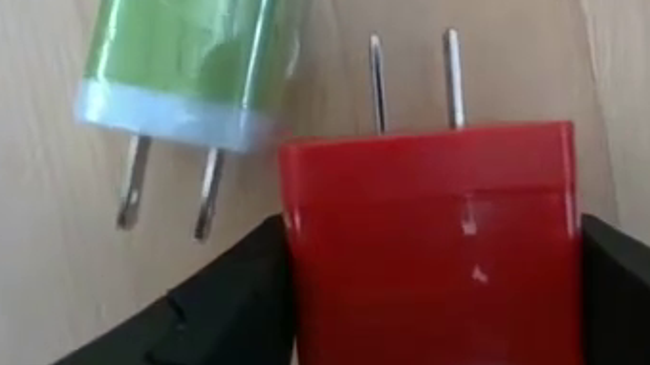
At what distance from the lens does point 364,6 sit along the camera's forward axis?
0.116m

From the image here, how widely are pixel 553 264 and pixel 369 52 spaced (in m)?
0.053

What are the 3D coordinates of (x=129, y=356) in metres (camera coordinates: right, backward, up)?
(-0.019, -0.064, -0.017)

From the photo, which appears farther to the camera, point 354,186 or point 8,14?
point 8,14

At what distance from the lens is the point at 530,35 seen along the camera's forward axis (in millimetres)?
115

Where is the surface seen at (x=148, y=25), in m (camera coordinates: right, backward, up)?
(-0.025, -0.090, 0.022)

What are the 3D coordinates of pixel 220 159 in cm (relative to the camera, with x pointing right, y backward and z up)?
(-1.9, -12.0, 0.5)

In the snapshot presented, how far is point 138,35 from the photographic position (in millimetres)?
90

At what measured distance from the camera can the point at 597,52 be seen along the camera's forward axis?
0.115 meters

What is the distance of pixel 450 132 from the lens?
8.8cm

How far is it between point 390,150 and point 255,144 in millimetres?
22

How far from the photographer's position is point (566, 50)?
115 mm

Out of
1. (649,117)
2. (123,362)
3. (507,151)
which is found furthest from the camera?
(649,117)

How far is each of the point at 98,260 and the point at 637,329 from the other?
3.72 inches

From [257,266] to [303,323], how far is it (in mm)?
13

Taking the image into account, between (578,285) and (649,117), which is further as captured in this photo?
(649,117)

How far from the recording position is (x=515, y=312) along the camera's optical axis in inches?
3.53

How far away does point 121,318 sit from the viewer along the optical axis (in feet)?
0.407

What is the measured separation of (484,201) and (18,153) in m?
0.088

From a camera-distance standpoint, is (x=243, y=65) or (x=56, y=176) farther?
(x=56, y=176)

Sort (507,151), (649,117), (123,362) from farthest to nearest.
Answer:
(649,117) → (507,151) → (123,362)

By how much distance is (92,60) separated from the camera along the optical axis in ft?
0.303
